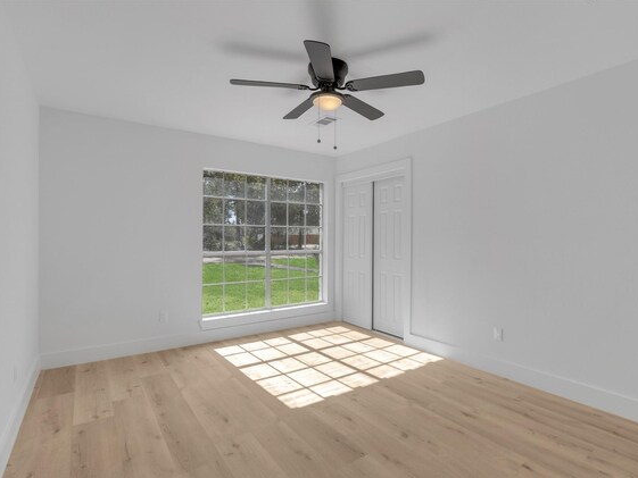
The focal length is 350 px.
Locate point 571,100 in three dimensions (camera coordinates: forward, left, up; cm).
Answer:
(280, -205, 113)

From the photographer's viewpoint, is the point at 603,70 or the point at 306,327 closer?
the point at 603,70

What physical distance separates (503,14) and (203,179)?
141 inches

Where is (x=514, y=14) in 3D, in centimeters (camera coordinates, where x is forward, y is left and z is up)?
(201, -113, 130)

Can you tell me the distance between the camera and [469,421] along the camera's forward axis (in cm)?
248

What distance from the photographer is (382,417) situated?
256 cm

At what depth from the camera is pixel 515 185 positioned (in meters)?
3.20

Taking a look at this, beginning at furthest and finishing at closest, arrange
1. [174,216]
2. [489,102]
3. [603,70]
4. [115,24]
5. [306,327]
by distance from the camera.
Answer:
[306,327] → [174,216] → [489,102] → [603,70] → [115,24]

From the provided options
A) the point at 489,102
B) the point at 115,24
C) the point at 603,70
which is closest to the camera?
the point at 115,24

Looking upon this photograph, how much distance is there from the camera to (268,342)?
14.5 ft

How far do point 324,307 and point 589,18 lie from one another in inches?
174

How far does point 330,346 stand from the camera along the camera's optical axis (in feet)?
13.9

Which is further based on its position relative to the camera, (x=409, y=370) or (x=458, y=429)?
(x=409, y=370)

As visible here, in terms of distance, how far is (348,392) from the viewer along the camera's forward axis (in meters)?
2.99

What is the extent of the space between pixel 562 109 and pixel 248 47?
2.54 m

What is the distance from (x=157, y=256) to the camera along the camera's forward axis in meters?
4.16

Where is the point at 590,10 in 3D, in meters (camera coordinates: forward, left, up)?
(1.95, -1.54, 1.29)

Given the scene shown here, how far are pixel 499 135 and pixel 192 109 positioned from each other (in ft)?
9.85

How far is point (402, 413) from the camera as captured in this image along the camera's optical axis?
261cm

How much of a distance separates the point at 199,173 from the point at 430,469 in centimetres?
384

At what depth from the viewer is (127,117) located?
3.87 meters

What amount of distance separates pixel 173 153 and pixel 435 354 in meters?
3.80

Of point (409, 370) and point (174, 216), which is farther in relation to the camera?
point (174, 216)
